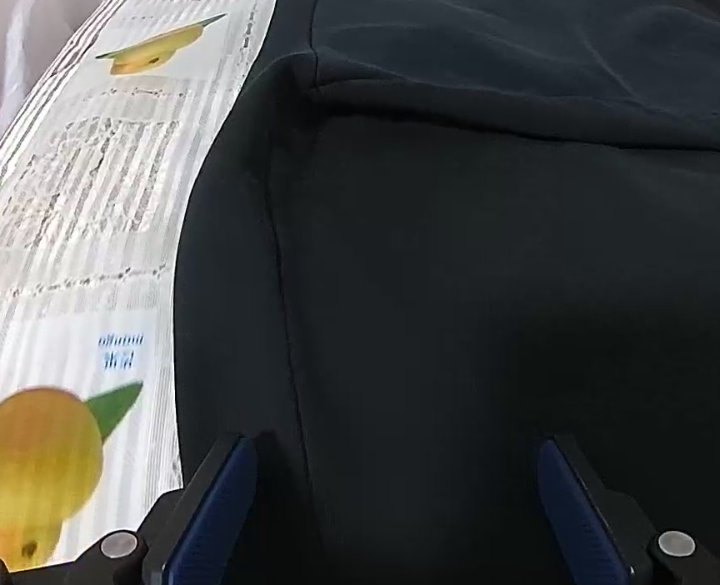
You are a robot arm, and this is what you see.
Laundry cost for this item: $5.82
Q: Kindly provide the distance between the spot at (67, 83) and the spot seen at (72, 197). [inches] Just the number.
A: 4.7
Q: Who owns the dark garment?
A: Can't tell from the photo.
Q: Say the depth of the spot seen at (72, 197). [inches] Just the number.
A: 7.7
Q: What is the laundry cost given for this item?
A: $5.82
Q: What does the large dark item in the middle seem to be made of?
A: It seems to be made of soft fabric.
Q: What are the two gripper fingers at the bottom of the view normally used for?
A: They are normally used for grasping and holding objects.
Q: Give me the range from the camera to the spot at (616, 495). [inches] Just the number.
A: 3.2
